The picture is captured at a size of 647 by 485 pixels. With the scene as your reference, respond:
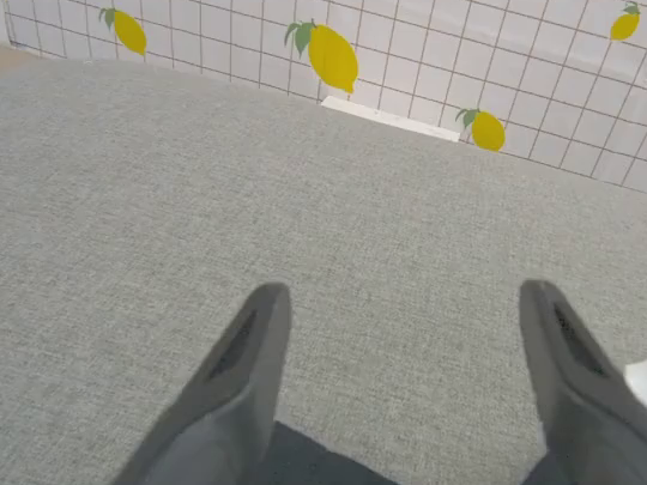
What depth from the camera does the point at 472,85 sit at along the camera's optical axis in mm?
881

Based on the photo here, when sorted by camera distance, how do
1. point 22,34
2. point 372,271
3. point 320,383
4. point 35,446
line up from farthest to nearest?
1. point 22,34
2. point 372,271
3. point 320,383
4. point 35,446

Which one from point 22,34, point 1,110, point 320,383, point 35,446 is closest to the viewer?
point 35,446

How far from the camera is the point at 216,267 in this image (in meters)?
0.263

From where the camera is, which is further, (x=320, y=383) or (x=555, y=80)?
(x=555, y=80)

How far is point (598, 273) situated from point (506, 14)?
63.1 centimetres

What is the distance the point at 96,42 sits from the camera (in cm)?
104.3

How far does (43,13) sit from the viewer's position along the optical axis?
1044 millimetres

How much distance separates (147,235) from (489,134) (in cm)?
73.4

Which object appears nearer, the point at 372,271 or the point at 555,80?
the point at 372,271

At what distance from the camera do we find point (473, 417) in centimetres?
20.8

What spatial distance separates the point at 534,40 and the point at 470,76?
0.343 ft

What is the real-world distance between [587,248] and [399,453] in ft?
0.567

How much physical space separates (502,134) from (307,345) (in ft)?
2.494

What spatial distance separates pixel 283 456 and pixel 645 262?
0.222 m

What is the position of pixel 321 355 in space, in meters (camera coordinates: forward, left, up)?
(0.227, 0.001, -0.043)

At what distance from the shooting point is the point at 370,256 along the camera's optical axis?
0.278 meters

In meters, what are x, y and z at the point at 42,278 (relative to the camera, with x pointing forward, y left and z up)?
(0.250, 0.114, -0.015)

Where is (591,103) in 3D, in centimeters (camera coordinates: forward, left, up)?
(83.7, -38.9, 20.5)

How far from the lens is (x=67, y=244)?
268 millimetres

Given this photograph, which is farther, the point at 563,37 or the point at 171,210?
the point at 563,37

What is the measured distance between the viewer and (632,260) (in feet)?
0.985

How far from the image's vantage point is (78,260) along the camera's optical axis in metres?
0.261
